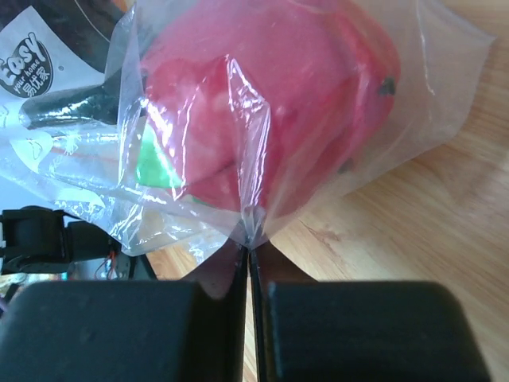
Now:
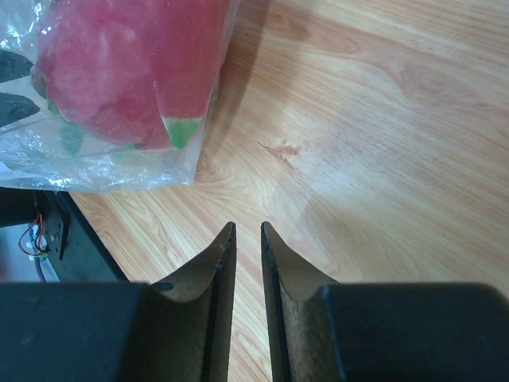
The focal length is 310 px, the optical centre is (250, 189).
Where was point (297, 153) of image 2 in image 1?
[339, 240]
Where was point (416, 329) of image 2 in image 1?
on the gripper
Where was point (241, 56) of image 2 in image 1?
hidden
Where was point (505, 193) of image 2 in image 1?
out of view
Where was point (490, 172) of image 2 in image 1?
out of view
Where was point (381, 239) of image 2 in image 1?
hidden
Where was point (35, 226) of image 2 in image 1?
[108, 260]
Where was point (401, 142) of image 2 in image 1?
[451, 251]
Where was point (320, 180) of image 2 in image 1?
[363, 272]
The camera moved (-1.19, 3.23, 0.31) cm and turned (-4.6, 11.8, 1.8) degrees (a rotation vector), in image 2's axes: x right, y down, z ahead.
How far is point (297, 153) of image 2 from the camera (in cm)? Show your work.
Match in image 1: (339, 240)
Lens distortion: small
Without the rotation = (339, 240) rotated by (4.6, -11.8, -1.8) degrees = (273, 212)
Disparity in y = 212 − 153 = 59 px
Pixels from centre = 212 − 189 = 23 px
Depth = (focal length × move down − pixels from centre × move ahead) ÷ disparity = (310 × 3.23 − 23 × 0.31) ÷ 59 = (1001.3 − 7.13) ÷ 59 = 994.17 ÷ 59 = 16.9 cm
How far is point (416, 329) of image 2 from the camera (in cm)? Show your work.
Match in image 1: it moves with the camera, so can't triangulate
Depth ≈ 3.0 cm
